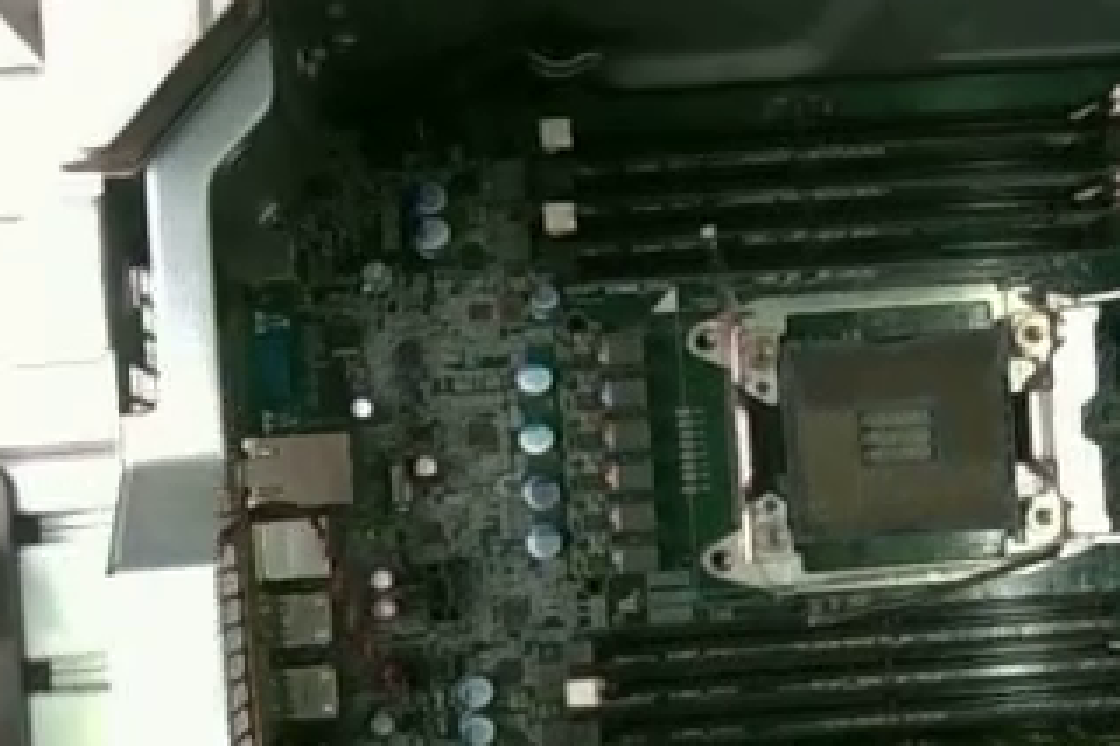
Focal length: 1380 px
Q: From the camera, how far is the chip at x=901, y=429?
(a) 352 mm
(b) 554 mm
A: a
Q: Is the chip at x=901, y=429 more than 100 mm wide, edge to edge?
(a) No
(b) Yes
A: a
